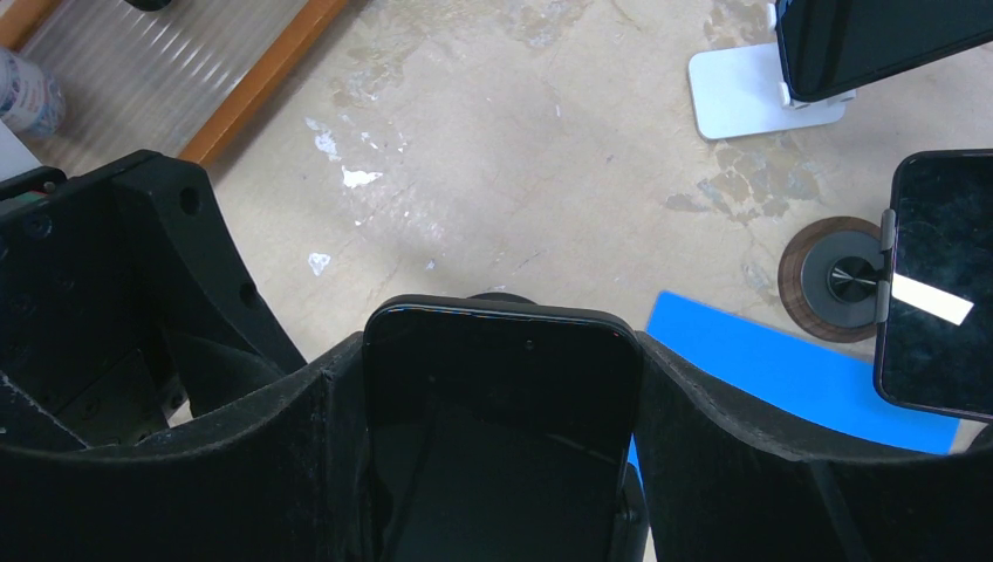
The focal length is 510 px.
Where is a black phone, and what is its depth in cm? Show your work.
Position in the image: (932, 350)
Endpoints: (933, 152), (933, 411)
Size in pixels = 411 - 152 = 259 px
Physical size ≈ 14.8 cm
Depth = focal length * physical size / size in pixels = 510 * 14.8 / 259 = 29.1 cm
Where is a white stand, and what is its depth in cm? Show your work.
Position in the image: (742, 104)
Endpoints: (766, 43), (778, 130)
Size in pixels = sqrt((778 - 766)^2 + (130 - 43)^2) = 88 px
Physical size ≈ 6.6 cm
Depth = focal length * physical size / size in pixels = 510 * 6.6 / 88 = 38.2 cm
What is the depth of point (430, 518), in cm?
14.3
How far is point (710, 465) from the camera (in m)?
0.086
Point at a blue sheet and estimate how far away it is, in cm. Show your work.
Position in the image: (812, 381)
Endpoints: (649, 325), (955, 433)
Size in pixels = sqrt((955 - 649)^2 + (433 - 325)^2) = 324 px
Physical size ≈ 23.1 cm
Depth = focal length * physical size / size in pixels = 510 * 23.1 / 324 = 36.4 cm
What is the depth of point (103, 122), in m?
0.383
